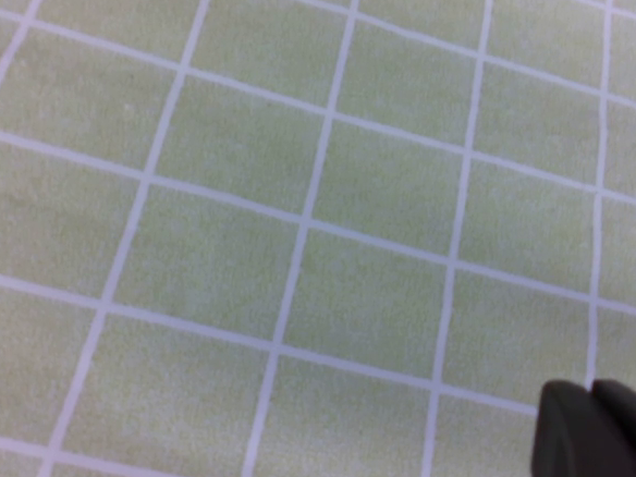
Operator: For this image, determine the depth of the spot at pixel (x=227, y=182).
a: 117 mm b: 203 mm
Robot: b
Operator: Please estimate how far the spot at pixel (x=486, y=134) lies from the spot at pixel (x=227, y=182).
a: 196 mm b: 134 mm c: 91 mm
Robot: c
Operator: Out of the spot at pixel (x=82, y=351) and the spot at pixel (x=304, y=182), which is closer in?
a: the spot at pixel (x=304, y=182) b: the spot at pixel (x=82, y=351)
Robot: b
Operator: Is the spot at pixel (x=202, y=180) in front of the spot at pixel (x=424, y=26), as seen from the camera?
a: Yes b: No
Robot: a
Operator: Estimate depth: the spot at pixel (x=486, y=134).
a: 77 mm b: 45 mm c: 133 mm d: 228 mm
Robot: d
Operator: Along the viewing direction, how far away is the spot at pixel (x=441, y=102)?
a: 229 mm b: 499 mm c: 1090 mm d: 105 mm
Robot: a
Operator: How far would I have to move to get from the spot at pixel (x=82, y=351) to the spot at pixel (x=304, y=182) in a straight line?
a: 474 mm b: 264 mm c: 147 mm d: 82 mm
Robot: d
